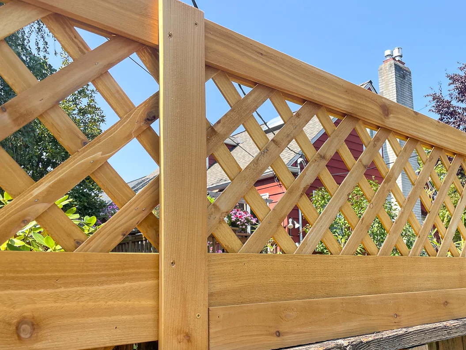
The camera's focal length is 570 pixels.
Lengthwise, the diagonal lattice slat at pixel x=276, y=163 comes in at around 48 cm.
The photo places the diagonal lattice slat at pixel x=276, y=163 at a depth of 127 cm.
